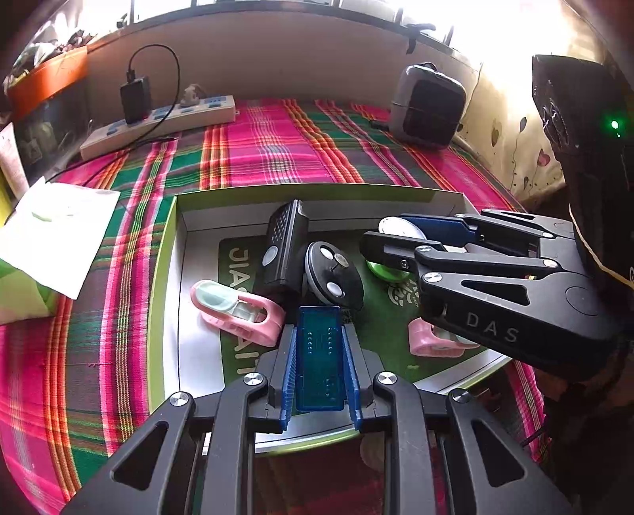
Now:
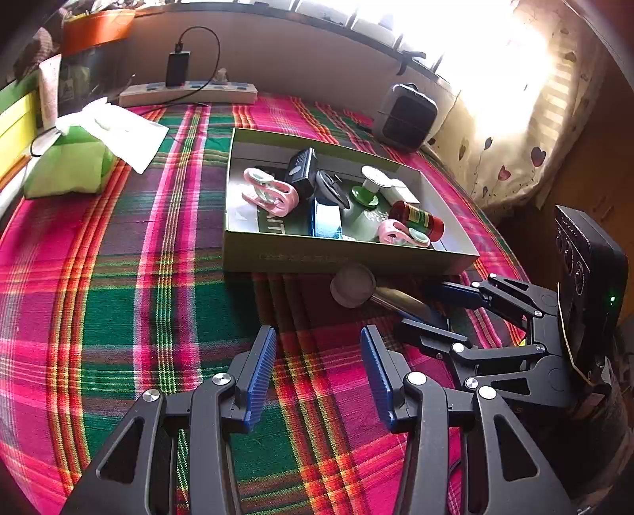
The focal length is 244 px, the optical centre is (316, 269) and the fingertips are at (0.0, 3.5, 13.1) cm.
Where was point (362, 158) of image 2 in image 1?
[379, 194]
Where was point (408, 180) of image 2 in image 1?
[447, 206]
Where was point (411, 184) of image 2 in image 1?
[451, 210]
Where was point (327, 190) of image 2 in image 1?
[320, 292]
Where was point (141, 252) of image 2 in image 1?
[101, 411]
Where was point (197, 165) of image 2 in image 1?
[144, 258]
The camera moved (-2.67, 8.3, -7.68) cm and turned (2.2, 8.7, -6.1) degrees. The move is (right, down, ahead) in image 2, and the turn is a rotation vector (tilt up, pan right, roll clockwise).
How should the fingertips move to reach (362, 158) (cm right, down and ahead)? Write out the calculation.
Match in image 1: (379, 194)
Lens distortion: too large to triangulate
Depth by eye ≈ 26.1 cm
Right of the camera ≈ 5.4 cm
Down from the camera ≈ -12.9 cm
From the fingertips = (right, down, depth) - fingertips = (5.4, -12.9, 26.1) - (0.0, 3.5, 13.1) = (5.4, -16.4, 13.0) cm
If I closed now, would that point be between the fingertips? no
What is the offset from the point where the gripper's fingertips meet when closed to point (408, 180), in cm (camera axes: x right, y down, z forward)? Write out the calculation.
Match in image 1: (447, 206)
Lens distortion: too large to triangulate
Depth by eye ≈ 30.2 cm
Right of the camera ≈ 12.6 cm
Down from the camera ≈ -12.2 cm
From the fingertips = (right, down, depth) - fingertips = (12.6, -12.2, 30.2) - (0.0, 3.5, 13.1) = (12.6, -15.7, 17.1) cm
If I closed now, would that point be between the fingertips? no
